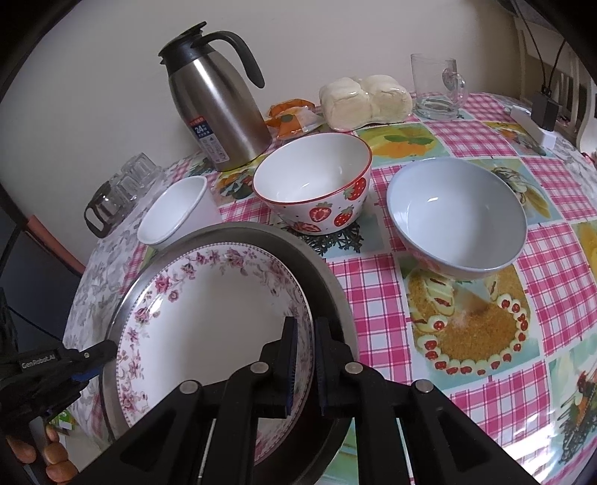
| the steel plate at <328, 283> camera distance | 5.3 inches |
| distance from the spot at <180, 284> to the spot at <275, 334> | 4.1 inches |
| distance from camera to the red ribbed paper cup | no red ribbed paper cup in this image |
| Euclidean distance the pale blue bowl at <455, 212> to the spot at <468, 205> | 0.7 inches |
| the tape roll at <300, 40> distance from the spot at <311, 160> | not in frame |
